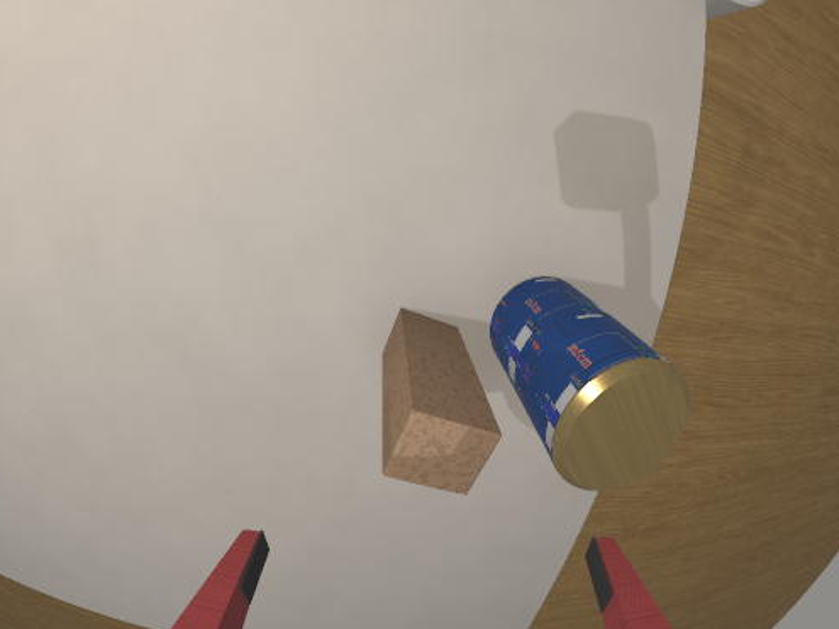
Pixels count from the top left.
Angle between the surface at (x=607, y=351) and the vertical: 0°
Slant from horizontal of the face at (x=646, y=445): 0°
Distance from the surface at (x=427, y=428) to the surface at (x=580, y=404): 58 millimeters
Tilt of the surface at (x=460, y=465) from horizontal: 0°
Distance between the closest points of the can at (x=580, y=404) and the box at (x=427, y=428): 20 millimeters
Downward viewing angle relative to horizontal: 69°
